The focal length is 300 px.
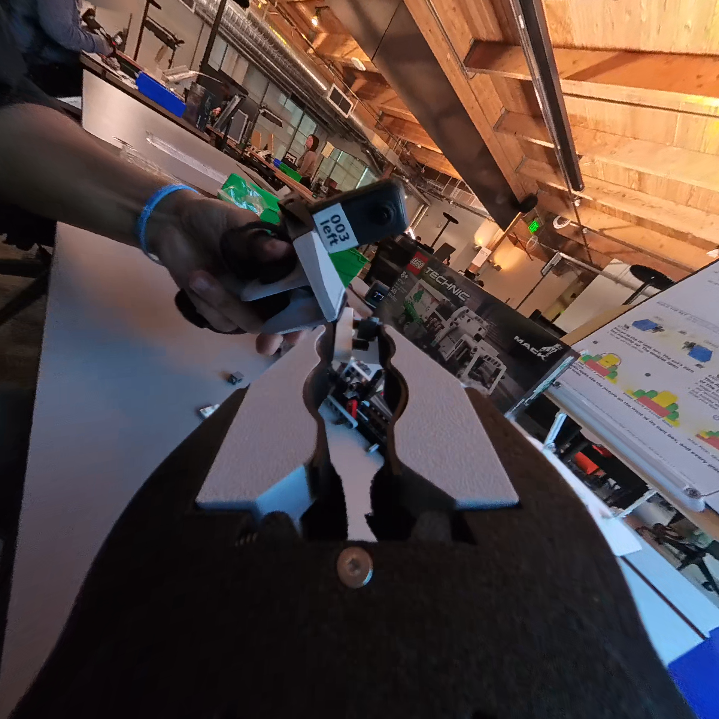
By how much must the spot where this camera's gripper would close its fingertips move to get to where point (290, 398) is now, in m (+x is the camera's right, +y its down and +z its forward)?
(-0.020, 0.027, -0.062)

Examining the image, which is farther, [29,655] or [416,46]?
[416,46]

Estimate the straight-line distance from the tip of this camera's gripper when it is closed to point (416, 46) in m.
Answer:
5.226

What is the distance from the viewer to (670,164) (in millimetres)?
3485

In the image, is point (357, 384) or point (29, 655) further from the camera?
point (357, 384)

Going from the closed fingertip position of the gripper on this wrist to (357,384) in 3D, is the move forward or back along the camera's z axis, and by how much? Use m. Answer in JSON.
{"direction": "forward", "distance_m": 0.165}

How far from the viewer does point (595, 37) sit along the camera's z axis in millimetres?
2937

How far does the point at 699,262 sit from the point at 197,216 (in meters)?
7.216

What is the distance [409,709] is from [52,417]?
220 mm

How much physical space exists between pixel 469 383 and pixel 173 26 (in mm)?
6850

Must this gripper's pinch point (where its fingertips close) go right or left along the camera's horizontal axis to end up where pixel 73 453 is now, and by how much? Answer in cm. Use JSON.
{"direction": "left", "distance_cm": 15.0}

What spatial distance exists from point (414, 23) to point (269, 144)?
7.241ft

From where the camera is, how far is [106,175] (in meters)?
0.228

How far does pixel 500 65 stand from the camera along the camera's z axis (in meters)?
3.694

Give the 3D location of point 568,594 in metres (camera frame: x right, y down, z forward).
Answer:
(0.034, 0.039, 0.049)

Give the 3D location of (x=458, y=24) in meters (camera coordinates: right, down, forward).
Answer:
(1.226, -4.143, 3.735)

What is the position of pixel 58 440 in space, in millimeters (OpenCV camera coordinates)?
(-160, 43, 160)

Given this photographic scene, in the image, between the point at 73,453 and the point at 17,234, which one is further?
the point at 17,234

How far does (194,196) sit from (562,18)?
472.1 cm

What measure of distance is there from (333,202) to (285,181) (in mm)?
3985

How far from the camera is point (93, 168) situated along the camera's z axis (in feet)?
0.748

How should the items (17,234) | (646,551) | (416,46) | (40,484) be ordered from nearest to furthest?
(40,484)
(646,551)
(17,234)
(416,46)

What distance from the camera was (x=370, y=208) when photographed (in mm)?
256

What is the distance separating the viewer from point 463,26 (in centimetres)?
376.8

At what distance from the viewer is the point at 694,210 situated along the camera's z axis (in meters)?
4.170

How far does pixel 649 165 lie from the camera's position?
3.608 m

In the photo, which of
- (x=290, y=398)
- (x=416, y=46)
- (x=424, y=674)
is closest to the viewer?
(x=424, y=674)
